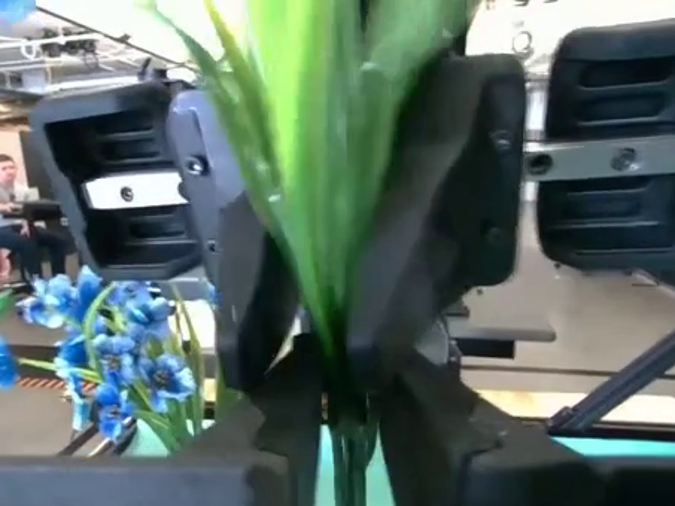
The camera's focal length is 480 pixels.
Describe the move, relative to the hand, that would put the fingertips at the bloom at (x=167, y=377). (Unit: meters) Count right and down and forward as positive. (-0.085, +0.089, +0.133)
